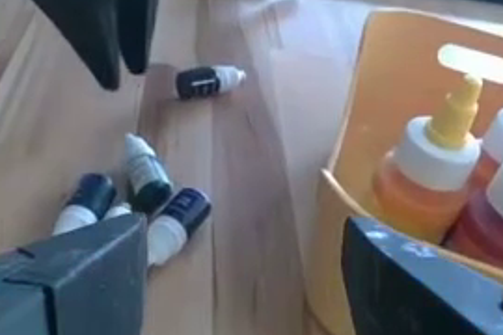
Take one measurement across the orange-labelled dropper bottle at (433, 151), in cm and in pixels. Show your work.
Real span ≈ 2.7 cm
Edges: (403, 136), (471, 170)
Apparent span = sqrt((471 - 403)^2 + (170 - 136)^2) = 76 px
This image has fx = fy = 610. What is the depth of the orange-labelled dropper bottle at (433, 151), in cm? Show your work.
Distance = focal length * real span / apparent span = 610 * 2.7 / 76 = 21.7 cm
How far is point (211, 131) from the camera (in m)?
0.367
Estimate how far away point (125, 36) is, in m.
0.363
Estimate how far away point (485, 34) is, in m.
0.350
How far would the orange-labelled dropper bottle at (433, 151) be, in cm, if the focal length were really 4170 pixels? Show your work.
Distance = focal length * real span / apparent span = 4170 * 2.7 / 76 = 148.1 cm
